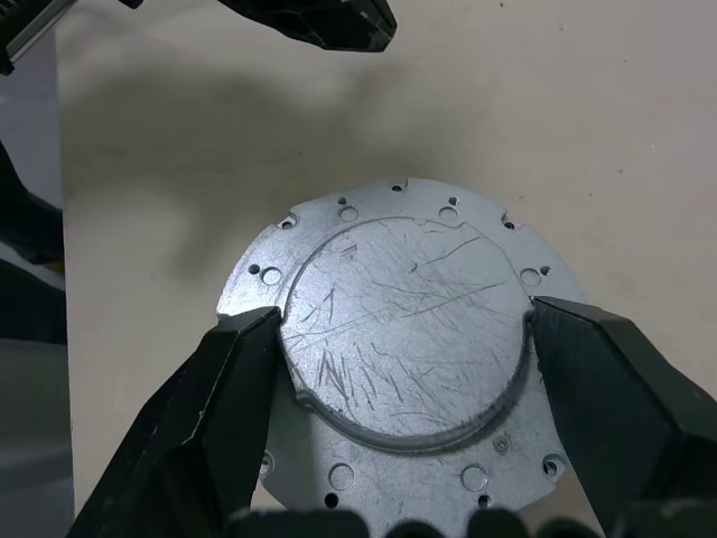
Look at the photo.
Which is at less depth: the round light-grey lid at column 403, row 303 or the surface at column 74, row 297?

The round light-grey lid at column 403, row 303 is nearer.

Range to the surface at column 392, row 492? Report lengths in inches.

About 3.4 in from the camera.

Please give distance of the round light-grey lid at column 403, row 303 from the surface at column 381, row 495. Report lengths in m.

My estimate is 0.040 m.

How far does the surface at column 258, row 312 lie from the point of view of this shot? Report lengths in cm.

Maybe 9.6 cm.

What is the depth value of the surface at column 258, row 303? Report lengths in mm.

Roughly 102 mm from the viewpoint.

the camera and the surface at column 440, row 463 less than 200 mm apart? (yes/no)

yes

